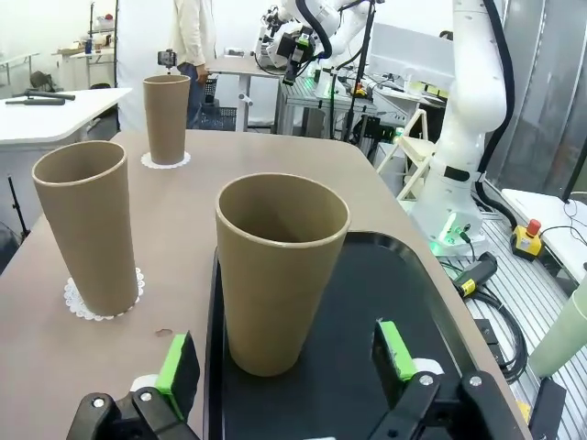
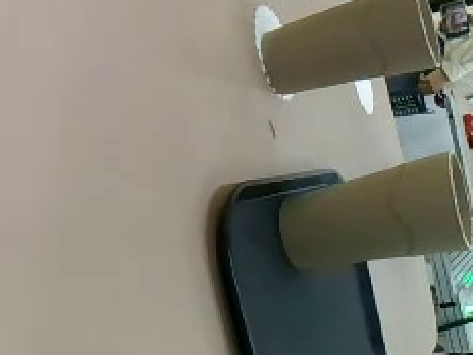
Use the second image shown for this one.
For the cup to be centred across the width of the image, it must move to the left.
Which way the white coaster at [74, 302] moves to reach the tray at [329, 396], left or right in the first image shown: right.
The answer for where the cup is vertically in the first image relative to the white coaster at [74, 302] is up.
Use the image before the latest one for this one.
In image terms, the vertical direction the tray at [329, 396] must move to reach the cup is up.
